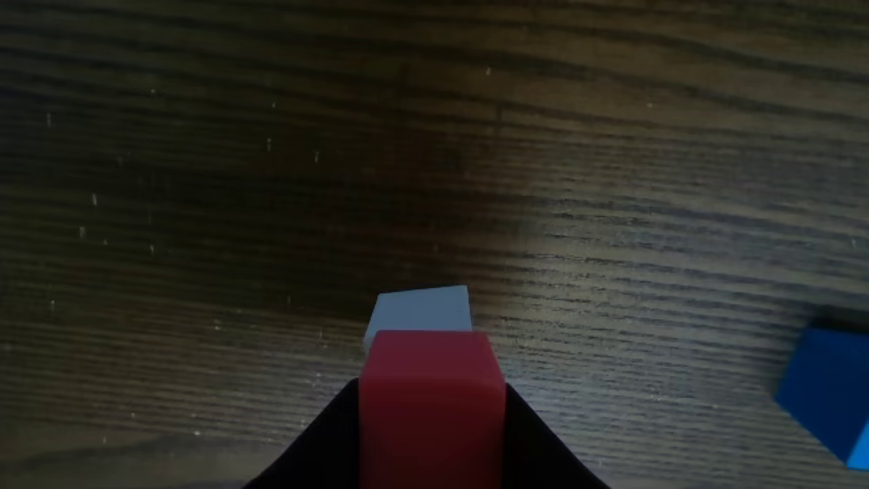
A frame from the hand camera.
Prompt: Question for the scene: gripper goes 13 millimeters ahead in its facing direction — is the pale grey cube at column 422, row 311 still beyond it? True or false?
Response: true

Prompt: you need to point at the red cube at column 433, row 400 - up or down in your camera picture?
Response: up

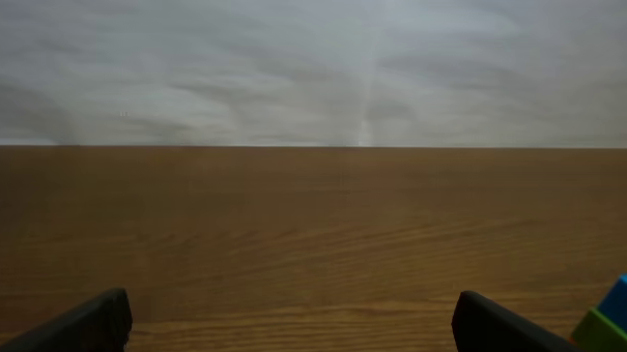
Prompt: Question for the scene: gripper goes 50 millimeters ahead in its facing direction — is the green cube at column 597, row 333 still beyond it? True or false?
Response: true

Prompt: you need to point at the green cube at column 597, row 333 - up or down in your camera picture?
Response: down

